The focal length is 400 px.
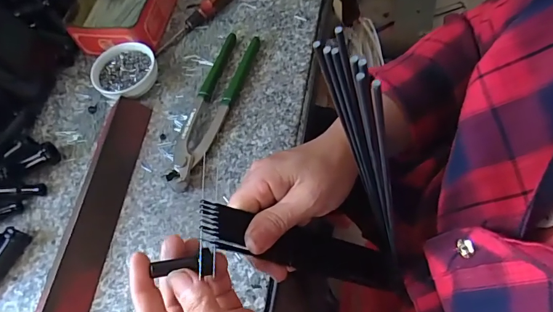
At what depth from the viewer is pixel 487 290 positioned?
0.794 feet

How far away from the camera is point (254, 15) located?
0.51 meters

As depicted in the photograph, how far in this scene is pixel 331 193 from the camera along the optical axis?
29.1cm

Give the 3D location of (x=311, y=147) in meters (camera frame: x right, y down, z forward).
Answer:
(0.026, -0.006, 0.304)

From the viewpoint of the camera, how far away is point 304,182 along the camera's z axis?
0.942 feet

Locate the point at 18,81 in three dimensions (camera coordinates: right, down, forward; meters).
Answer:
(-0.300, -0.086, 0.465)

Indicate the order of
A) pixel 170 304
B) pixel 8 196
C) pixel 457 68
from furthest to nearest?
1. pixel 8 196
2. pixel 457 68
3. pixel 170 304

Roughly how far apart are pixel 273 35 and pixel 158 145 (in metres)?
0.19

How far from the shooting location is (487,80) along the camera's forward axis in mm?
257

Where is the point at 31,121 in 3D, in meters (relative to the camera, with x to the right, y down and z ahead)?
(-0.283, -0.039, 0.461)

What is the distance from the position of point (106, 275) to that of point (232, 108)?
20.5 cm

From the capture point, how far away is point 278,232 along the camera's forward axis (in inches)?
11.01

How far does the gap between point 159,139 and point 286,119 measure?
13.7cm

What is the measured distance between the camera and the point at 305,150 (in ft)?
0.99

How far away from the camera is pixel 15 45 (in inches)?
18.27

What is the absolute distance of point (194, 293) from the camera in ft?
0.78

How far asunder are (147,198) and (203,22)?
238mm

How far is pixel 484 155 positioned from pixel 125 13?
18.19 inches

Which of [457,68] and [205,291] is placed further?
[457,68]

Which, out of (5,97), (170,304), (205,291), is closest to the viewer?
(205,291)

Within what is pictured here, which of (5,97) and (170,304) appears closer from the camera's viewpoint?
(170,304)

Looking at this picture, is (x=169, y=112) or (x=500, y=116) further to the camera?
(x=169, y=112)

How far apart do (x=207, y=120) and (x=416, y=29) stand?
3.904 ft
